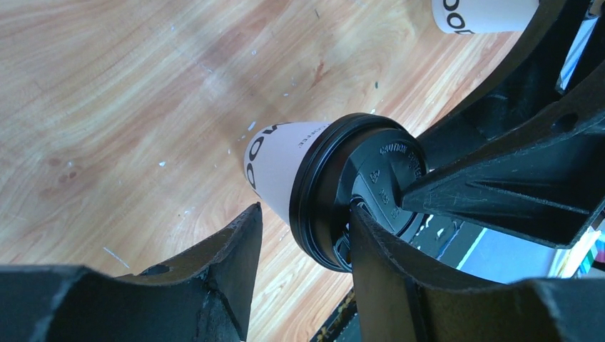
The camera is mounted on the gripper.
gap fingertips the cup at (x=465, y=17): 0.269 m
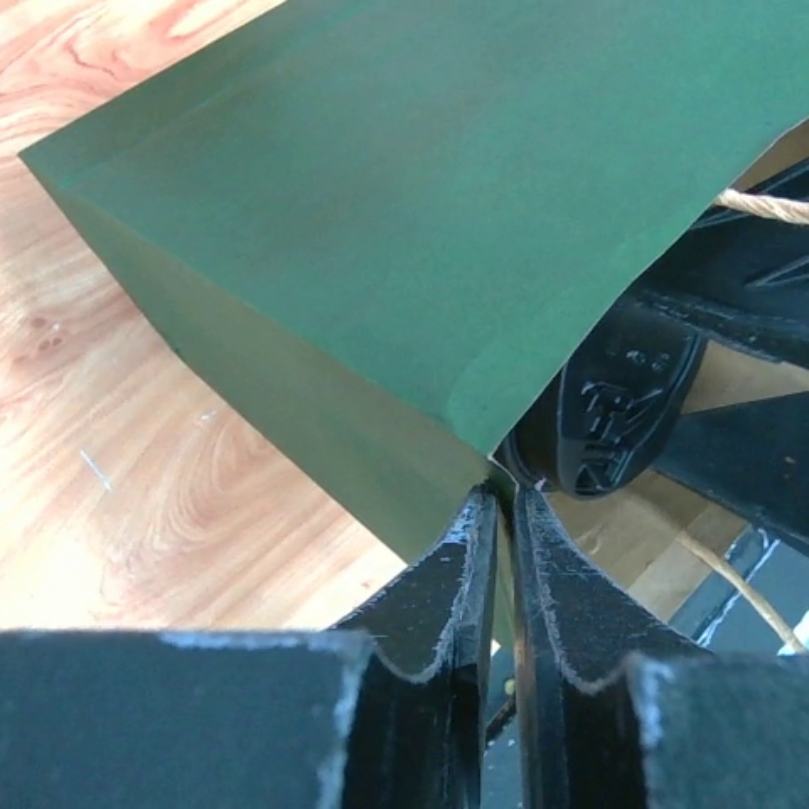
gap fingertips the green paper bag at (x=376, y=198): 0.078 m
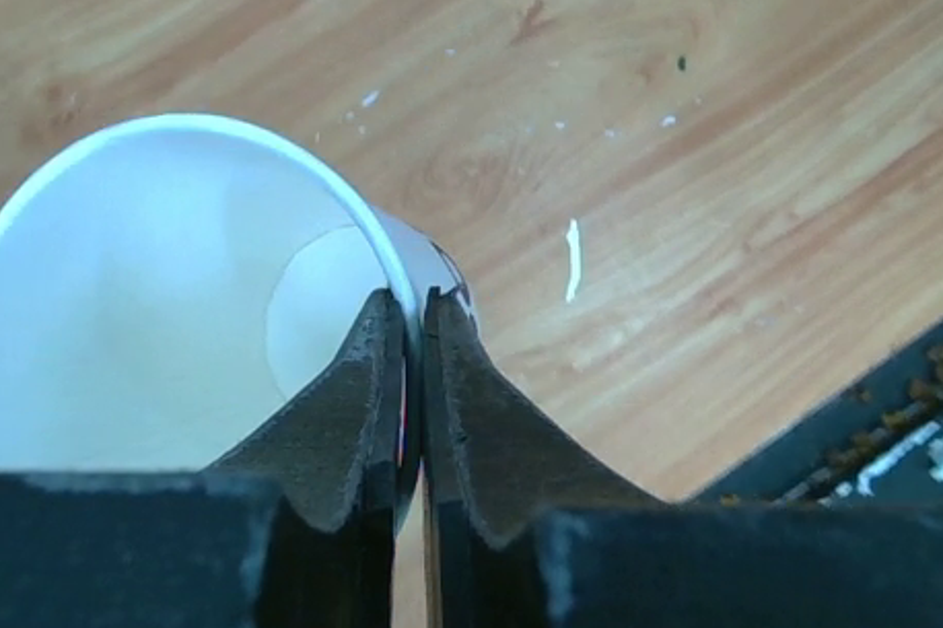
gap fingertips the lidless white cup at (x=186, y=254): 0.055 m
